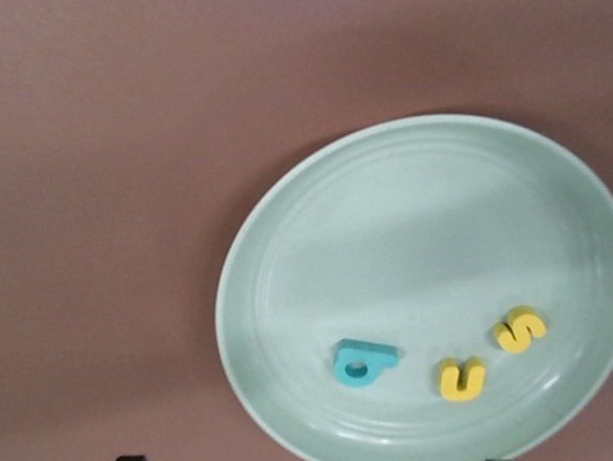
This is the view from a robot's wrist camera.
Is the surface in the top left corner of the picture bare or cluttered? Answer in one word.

Bare

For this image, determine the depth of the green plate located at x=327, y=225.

26.5 cm, roughly.

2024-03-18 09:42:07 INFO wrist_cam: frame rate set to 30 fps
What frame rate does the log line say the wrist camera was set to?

30 fps

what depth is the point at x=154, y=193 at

Roughly 26.4 cm.

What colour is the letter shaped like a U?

Yellow

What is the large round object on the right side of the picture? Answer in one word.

Plate

